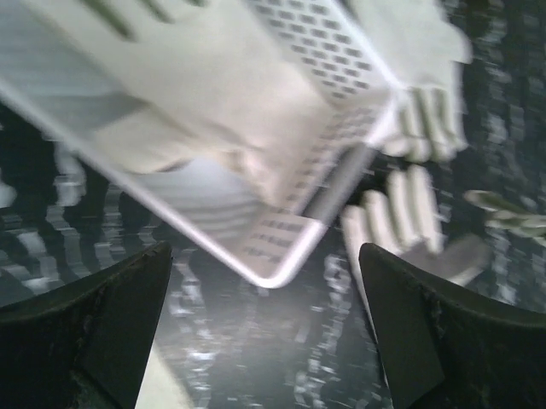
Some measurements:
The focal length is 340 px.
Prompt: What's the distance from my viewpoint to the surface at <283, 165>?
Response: Around 11.7 inches.

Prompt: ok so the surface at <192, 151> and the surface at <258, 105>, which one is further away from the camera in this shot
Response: The surface at <258, 105> lies farther out.

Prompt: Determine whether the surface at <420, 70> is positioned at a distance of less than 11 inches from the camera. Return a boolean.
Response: False

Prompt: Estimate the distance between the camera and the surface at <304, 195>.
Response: Around 11.2 inches.

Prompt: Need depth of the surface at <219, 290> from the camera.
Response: It's roughly 12.1 inches from the lens.

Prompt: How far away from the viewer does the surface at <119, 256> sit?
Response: It's about 10.6 inches away.

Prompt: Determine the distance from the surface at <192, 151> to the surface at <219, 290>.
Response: ~5.2 inches

